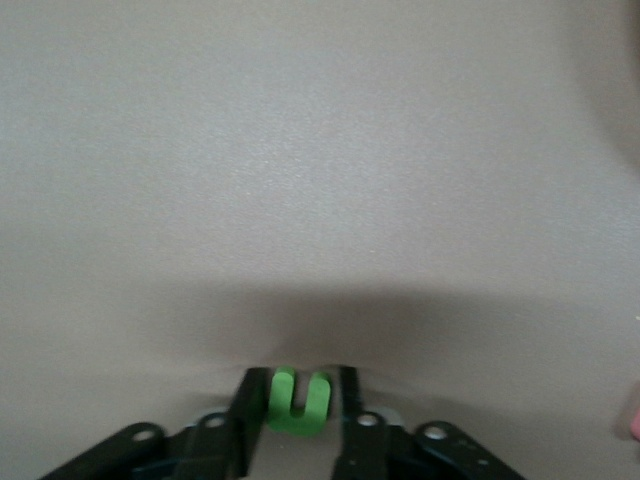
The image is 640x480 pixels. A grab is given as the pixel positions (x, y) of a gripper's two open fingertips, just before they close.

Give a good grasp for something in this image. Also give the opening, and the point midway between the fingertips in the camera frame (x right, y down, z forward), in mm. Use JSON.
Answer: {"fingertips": [[283, 451], [301, 342]], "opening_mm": 45, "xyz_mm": [-12, 62, 155]}

